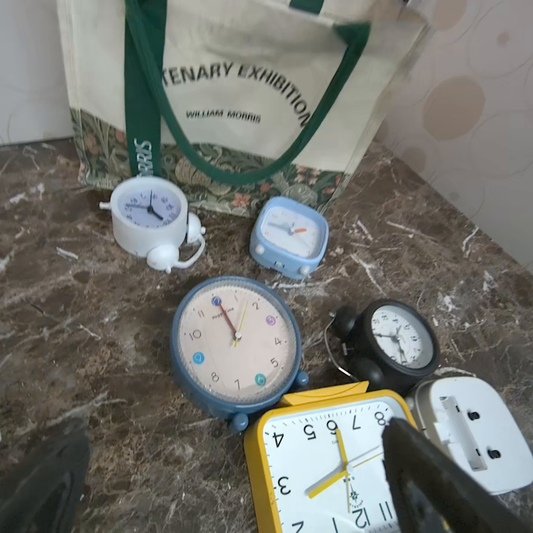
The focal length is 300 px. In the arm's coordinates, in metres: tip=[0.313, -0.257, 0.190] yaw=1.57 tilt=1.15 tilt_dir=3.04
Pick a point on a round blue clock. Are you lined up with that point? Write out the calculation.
Round blue clock: at (235, 328)
Where the gripper would land, going straight down: (185, 485)
Gap right in the picture ≈ 0.033 m
Gap up in the picture ≈ 0.115 m
Picture right, in the arm's axes = (cos(yaw), sin(yaw)) = (cos(1.57), sin(1.57)) = (0.001, 1.000)
Picture up, in the arm's axes = (-sin(yaw), cos(yaw)) = (-1.000, 0.001)
Move = gap right × picture right + gap up × picture up = 0.033 × (0.001, 1.000) + 0.115 × (-1.000, 0.001) = (-0.115, 0.033) m
Goal = tip + move = (0.313, -0.257) + (-0.115, 0.033) = (0.198, -0.224) m
Distance to move = √((-0.115)² + 0.033²) = 0.120 m
Lined up (within 0.02 m)? 0.120 ≥ 0.02, so no
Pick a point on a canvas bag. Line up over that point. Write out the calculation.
Canvas bag: at (232, 97)
Where the gripper would land, going straight down: (185, 485)
Gap right in the picture ≈ 0.003 m
Gap up in the picture ≈ 0.281 m
Picture right, in the arm's axes = (cos(yaw), sin(yaw)) = (cos(1.57), sin(1.57)) = (0.001, 1.000)
Picture up, in the arm's axes = (-sin(yaw), cos(yaw)) = (-1.000, 0.001)
Move = gap right × picture right + gap up × picture up = 0.003 × (0.001, 1.000) + 0.281 × (-1.000, 0.001) = (-0.281, 0.003) m
Goal = tip + move = (0.313, -0.257) + (-0.281, 0.003) = (0.032, -0.254) m
Distance to move = √((-0.281)² + 0.003²) = 0.281 m
Already lined up (within 0.02 m)? 0.281 ≥ 0.02, so no
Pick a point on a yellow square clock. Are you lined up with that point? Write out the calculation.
Yellow square clock: at (315, 454)
Where the gripper would land, going straight down: (185, 485)
Gap right in the picture ≈ 0.099 m
Gap up in the picture ≈ 0.019 m
Picture right, in the arm's axes = (cos(yaw), sin(yaw)) = (cos(1.57), sin(1.57)) = (0.001, 1.000)
Picture up, in the arm's axes = (-sin(yaw), cos(yaw)) = (-1.000, 0.001)
Move = gap right × picture right + gap up × picture up = 0.099 × (0.001, 1.000) + 0.019 × (-1.000, 0.001) = (-0.019, 0.099) m
Goal = tip + move = (0.313, -0.257) + (-0.019, 0.099) = (0.294, -0.158) m
Distance to move = √((-0.019)² + 0.099²) = 0.101 m
Lined up (within 0.02 m)? 0.101 ≥ 0.02, so no
